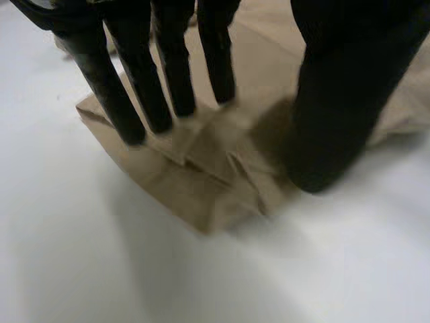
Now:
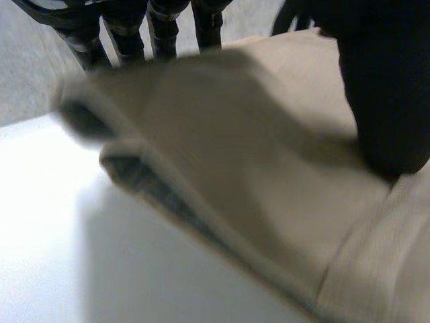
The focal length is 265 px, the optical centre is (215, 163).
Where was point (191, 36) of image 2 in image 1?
out of view
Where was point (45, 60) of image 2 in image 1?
out of view
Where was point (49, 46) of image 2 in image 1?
out of view
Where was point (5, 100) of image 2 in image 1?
out of view
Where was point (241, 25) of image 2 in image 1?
out of view
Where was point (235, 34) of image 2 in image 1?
out of view
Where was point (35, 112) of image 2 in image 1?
out of view
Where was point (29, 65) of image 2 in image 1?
out of view
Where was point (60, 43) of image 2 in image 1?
out of view
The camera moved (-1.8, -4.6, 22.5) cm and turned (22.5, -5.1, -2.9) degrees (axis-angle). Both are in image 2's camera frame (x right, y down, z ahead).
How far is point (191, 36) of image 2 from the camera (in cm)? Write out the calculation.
Same point in image 1: out of view, so can't triangulate
Estimated depth ≈ 64.3 cm
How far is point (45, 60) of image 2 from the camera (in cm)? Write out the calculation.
Same point in image 1: out of view, so can't triangulate
Estimated depth ≈ 49.7 cm
